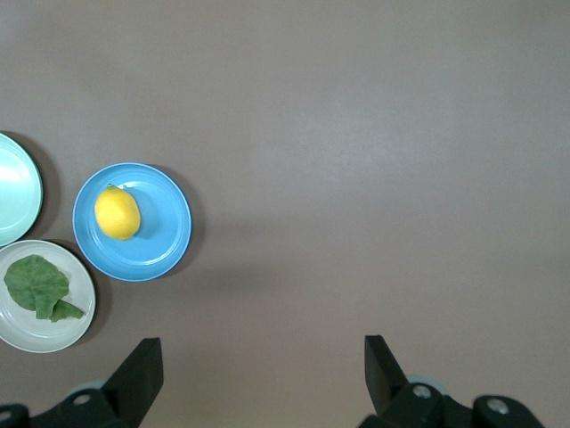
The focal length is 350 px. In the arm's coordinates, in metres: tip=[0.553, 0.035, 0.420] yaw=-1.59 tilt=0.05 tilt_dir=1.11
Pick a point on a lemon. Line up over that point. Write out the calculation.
Lemon: pixel (117, 213)
Going straight down, the gripper lands at: (288, 226)
Error right in the image ~ -0.261 m
Error up in the image ~ 0.032 m
Image right, in the arm's axes = (cos(yaw), sin(yaw)) = (cos(-1.59), sin(-1.59)) = (-0.019, -1.000)
Image up, in the arm's axes = (-sin(yaw), cos(yaw)) = (1.000, -0.019)
Move = error right * image right + error up * image up = -0.261 * (-0.019, -1.000) + 0.032 * (1.000, -0.019) = (0.037, 0.260) m
Target = tip + move = (0.553, 0.035) + (0.037, 0.260) = (0.590, 0.295) m
Distance to move = sqrt(0.037**2 + 0.260**2) = 0.263 m
Already lined up (within 0.02 m)? 0.263 >= 0.02, so no
